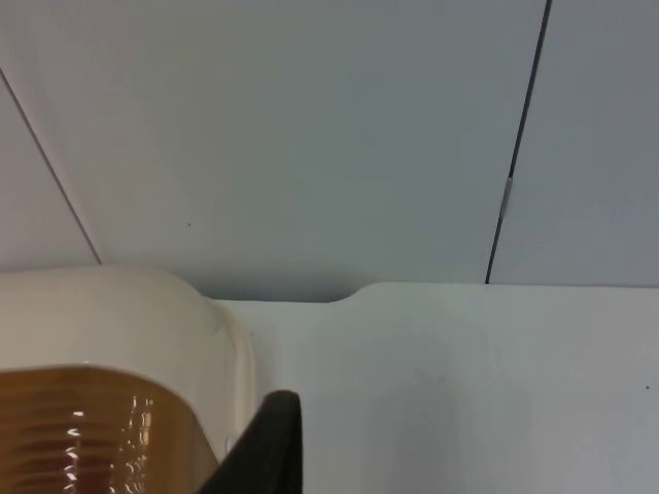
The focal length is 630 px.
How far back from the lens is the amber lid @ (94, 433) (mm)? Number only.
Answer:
311
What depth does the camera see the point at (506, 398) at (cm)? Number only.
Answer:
55.0
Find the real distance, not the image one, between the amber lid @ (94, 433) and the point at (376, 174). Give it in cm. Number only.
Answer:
31.5
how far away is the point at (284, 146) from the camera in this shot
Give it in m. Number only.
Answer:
0.517
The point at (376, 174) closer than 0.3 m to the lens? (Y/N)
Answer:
N
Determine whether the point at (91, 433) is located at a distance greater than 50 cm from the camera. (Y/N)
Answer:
N
